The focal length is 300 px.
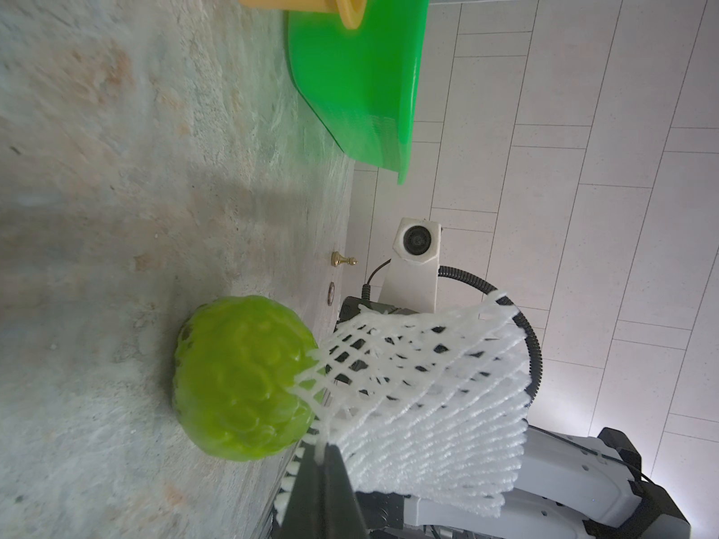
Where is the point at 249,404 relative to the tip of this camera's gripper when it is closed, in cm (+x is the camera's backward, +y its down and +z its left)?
(-2.3, -0.3, 3.3)

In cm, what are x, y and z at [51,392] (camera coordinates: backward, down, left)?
(-7.6, 3.4, 9.1)

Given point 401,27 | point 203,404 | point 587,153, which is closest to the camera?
point 203,404

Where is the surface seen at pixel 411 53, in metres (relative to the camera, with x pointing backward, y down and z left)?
(-0.182, -0.115, -0.028)

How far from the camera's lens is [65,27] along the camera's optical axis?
0.239 feet

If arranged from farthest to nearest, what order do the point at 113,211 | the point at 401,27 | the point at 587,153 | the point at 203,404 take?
the point at 587,153 > the point at 401,27 > the point at 203,404 > the point at 113,211

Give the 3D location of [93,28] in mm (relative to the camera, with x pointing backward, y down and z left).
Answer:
(-80, -65, 76)

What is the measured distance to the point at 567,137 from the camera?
61.0cm

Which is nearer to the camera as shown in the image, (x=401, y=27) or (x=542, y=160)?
(x=401, y=27)

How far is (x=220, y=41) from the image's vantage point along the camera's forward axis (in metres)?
0.140

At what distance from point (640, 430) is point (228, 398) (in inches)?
32.81

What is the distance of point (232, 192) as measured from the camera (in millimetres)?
165

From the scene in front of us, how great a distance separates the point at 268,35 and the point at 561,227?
2.040 ft

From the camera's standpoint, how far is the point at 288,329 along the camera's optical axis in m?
0.134

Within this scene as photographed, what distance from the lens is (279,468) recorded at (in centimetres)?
32.3

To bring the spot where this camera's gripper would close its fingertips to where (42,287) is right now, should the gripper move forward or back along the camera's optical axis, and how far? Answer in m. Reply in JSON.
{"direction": "back", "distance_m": 0.020}

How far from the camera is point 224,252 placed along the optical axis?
0.163 metres

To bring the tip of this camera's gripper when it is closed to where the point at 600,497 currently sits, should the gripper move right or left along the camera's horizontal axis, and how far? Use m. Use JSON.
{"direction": "right", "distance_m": 0.237}

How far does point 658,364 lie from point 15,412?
2.835ft

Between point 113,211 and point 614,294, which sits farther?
point 614,294

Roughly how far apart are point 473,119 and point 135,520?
2.303ft

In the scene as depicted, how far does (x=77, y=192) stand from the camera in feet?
0.260

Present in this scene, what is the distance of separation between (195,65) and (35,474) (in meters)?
0.148

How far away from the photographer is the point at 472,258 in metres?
0.653

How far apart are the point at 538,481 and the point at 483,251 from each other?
408 millimetres

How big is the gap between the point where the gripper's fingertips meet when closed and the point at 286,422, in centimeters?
3.7

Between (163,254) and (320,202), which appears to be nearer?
(163,254)
